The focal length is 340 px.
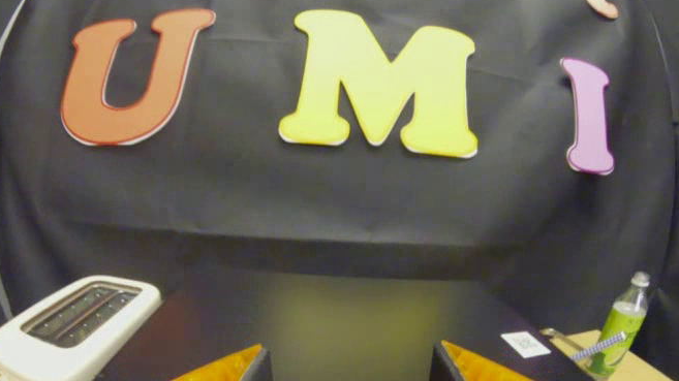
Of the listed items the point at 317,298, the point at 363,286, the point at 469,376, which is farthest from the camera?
the point at 363,286

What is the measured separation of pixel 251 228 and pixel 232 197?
0.210ft

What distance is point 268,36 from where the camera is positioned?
21.75 inches

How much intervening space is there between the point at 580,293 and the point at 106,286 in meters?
0.898

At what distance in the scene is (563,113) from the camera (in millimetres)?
598

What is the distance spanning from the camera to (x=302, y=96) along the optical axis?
54.5 centimetres

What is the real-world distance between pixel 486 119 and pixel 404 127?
0.169 m

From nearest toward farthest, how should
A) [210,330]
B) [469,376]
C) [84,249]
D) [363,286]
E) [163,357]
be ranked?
[469,376] → [163,357] → [210,330] → [363,286] → [84,249]

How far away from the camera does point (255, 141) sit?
52.8 centimetres

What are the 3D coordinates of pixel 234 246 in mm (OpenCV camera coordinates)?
(-167, 97, 508)

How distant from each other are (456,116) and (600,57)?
54.9cm

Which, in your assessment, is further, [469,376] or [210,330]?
[210,330]

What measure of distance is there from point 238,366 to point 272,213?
16.13 inches

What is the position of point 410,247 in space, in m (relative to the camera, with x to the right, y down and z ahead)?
(0.117, 0.106, 0.541)

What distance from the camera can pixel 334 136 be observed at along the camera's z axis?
542mm

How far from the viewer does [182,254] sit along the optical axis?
19.66 inches

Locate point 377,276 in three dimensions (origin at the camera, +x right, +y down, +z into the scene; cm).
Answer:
(6.2, 16.0, 53.5)

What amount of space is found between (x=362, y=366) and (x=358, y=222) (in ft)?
1.170

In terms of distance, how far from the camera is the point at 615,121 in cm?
62.2

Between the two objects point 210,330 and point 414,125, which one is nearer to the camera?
point 210,330

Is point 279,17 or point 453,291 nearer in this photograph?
point 453,291

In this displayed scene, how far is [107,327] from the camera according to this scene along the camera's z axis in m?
0.227

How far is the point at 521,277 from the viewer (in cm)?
58.4
